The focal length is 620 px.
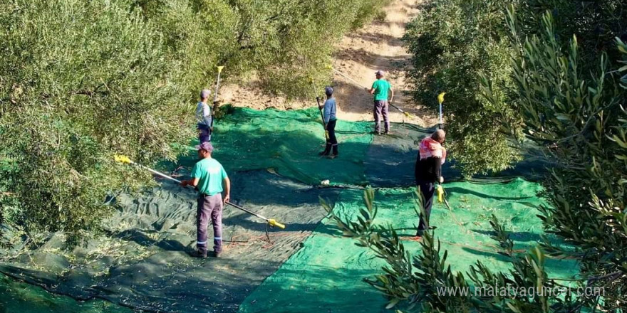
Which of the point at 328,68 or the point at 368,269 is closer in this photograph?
the point at 368,269

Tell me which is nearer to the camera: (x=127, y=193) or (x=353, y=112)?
(x=127, y=193)

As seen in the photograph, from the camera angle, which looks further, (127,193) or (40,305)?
(127,193)

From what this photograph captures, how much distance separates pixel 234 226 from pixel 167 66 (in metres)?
3.34

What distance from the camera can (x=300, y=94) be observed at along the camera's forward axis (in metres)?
20.3

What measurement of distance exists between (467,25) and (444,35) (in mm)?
689

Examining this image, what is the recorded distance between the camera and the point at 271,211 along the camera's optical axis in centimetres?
1238

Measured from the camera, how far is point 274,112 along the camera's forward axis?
2023cm

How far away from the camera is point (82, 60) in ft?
26.2

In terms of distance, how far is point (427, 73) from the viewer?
14.8 meters

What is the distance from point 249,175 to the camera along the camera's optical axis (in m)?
14.0

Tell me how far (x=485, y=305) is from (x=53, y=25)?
5.99 meters

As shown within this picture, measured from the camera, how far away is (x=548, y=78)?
16.1 feet

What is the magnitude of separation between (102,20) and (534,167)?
10.6 metres

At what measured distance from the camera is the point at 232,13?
1711 centimetres

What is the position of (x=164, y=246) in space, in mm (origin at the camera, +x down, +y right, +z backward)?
(1470, -2423, -10164)

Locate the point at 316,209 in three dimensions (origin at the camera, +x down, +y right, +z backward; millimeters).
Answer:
(1028, 62, -12070)

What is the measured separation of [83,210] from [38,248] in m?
2.10

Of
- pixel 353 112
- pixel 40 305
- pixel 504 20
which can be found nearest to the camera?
pixel 504 20

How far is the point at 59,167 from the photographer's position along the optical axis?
721 centimetres

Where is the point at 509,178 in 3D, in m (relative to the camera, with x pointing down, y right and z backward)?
(0.50, 4.33, -13.80)

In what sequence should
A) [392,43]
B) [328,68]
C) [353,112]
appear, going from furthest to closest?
1. [392,43]
2. [353,112]
3. [328,68]

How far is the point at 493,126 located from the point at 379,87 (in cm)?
550
